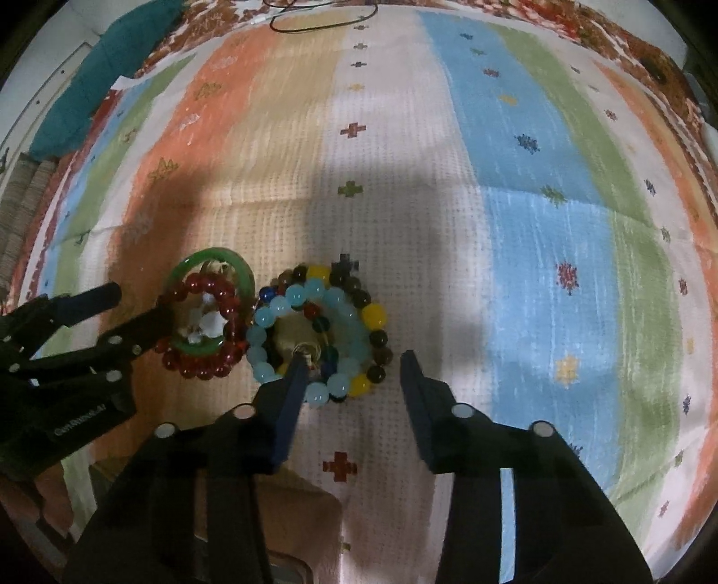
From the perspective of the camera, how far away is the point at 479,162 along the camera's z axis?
164mm

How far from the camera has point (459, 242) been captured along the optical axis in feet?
0.49

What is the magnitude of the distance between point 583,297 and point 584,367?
1.77 inches

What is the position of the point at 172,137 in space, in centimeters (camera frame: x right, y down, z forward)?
(-20.0, -16.9, 21.2)

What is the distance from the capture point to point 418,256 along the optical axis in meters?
0.15

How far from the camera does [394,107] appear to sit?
18.6 centimetres

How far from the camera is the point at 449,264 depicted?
0.485 feet

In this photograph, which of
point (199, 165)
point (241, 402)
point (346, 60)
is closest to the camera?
point (241, 402)

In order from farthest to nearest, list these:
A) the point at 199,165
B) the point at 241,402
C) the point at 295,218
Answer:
1. the point at 199,165
2. the point at 295,218
3. the point at 241,402

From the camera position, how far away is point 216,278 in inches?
6.09

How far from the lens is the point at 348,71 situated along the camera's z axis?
0.681 feet

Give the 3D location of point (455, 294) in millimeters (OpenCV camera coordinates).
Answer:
(53, 0, 144)

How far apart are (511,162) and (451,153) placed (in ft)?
0.15

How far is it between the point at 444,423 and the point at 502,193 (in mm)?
151

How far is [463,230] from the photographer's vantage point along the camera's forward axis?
15.1 cm

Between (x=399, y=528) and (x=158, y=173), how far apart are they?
1.128ft

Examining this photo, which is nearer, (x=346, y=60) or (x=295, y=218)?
(x=295, y=218)

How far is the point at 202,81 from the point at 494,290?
1.343 feet

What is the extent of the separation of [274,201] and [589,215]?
0.23 meters

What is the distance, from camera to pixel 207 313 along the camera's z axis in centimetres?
15.8

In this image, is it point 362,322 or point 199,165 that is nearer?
point 362,322

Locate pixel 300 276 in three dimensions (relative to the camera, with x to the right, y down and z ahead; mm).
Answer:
(-33, -10, 157)

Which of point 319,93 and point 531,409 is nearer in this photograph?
point 531,409
